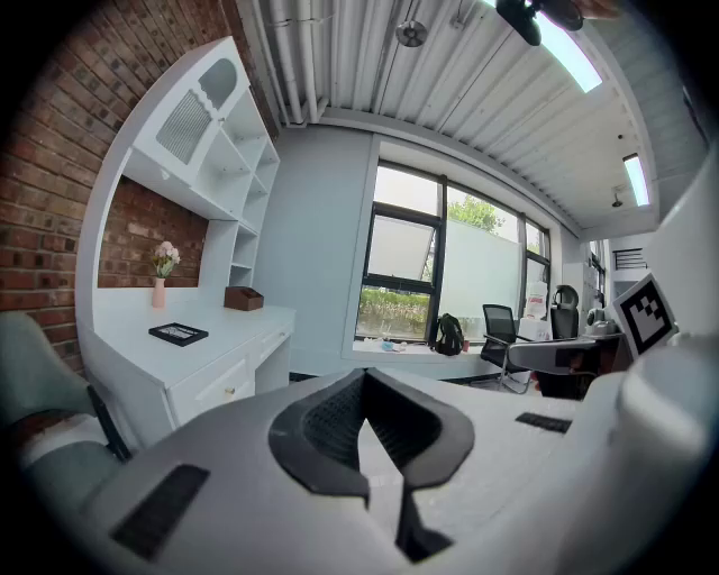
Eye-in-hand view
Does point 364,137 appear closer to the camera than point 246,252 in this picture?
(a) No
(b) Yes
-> a
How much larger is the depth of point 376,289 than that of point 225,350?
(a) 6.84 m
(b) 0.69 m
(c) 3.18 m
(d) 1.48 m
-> d
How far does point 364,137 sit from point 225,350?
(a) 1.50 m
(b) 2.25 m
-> b
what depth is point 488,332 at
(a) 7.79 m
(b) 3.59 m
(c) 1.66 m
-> c
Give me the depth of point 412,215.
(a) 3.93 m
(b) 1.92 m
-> b
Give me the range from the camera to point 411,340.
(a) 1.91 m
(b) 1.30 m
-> a
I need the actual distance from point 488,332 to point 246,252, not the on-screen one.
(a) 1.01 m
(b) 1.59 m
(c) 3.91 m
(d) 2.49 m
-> d
